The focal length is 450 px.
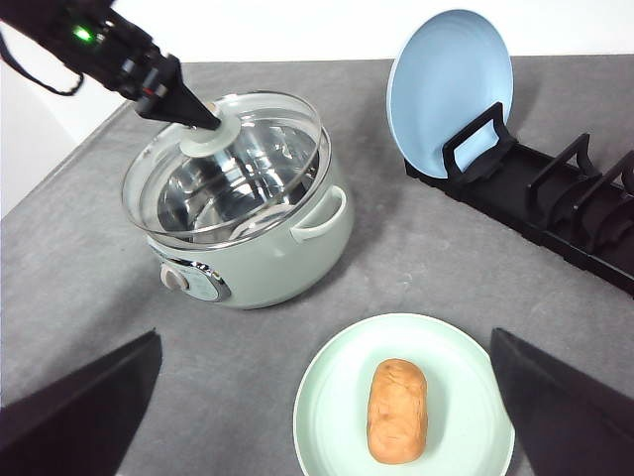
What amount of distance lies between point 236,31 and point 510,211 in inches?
28.57

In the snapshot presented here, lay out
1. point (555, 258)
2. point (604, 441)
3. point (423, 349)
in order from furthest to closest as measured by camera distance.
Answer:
point (555, 258)
point (423, 349)
point (604, 441)

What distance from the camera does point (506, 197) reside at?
1.830 feet

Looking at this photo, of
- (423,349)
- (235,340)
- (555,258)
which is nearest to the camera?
(423,349)

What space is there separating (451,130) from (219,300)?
365mm

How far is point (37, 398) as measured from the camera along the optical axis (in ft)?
0.256

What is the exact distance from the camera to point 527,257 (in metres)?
0.506

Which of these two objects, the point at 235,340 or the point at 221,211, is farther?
the point at 221,211

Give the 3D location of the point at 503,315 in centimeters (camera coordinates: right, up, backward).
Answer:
(18.5, -8.2, -46.9)

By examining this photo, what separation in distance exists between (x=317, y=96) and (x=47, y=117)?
1.154 meters

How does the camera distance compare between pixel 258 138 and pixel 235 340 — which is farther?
pixel 258 138

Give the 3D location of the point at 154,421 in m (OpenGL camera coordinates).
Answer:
(-0.188, -0.203, -0.494)

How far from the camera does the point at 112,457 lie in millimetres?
91

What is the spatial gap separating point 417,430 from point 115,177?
2.324ft

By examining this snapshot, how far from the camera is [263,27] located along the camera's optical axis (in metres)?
0.928

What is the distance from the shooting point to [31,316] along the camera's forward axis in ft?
2.143

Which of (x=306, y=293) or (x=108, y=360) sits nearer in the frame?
(x=108, y=360)

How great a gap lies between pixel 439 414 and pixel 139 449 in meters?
0.315

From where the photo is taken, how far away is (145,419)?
0.498 m

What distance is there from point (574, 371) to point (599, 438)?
1.5cm

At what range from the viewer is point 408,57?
52.0 cm

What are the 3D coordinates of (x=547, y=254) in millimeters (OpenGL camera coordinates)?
(247, -20, -501)

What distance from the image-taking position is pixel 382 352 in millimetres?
469
